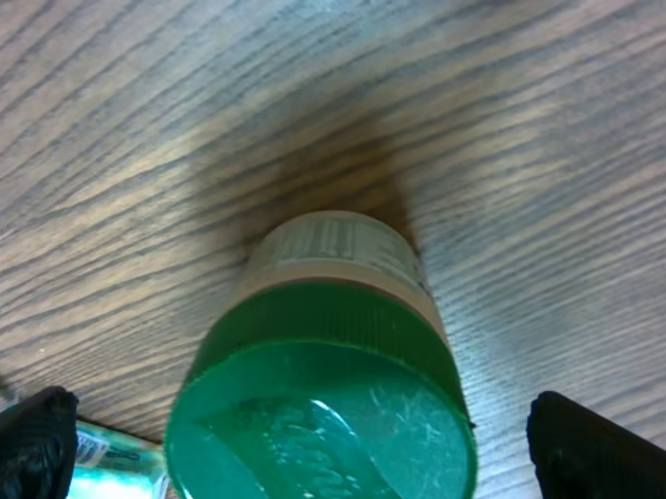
- depth to the surface at column 385, row 39: 13.9 cm
- closest between the surface at column 333, row 295 and the surface at column 594, row 275: the surface at column 333, row 295
- range to the surface at column 550, row 25: 13.7 cm
- the surface at column 609, row 83 z-depth: 14.2 cm
- sensor-to-surface at column 637, row 40 distance: 13.7 cm
- the surface at column 609, row 83 to the surface at column 550, row 25 dist: 2.7 cm
- Euclidean distance the surface at column 385, row 39 to the surface at column 637, row 40: 7.5 cm
- the surface at column 605, row 155 range from camera: 15.0 cm
